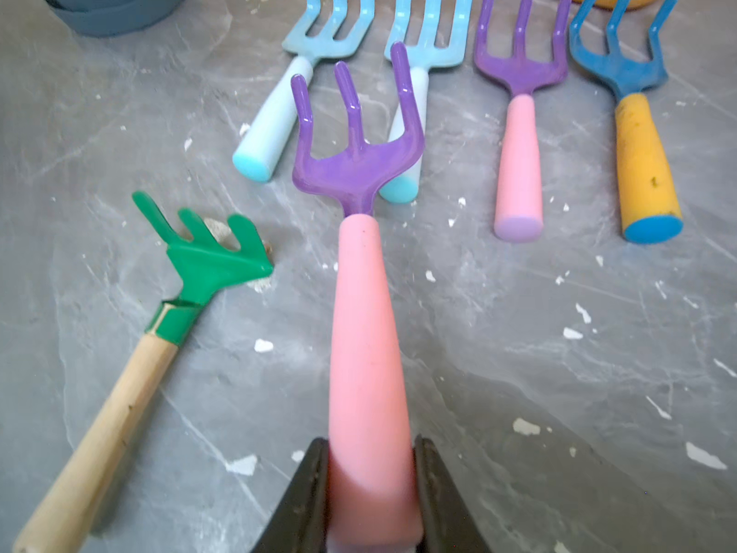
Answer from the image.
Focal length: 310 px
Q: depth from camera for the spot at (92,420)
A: Approximately 159 millimeters
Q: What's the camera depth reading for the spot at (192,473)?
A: Approximately 148 millimeters
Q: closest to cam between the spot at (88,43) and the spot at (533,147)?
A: The spot at (533,147)
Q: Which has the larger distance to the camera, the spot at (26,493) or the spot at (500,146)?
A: The spot at (500,146)
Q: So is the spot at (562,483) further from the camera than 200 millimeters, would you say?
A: No
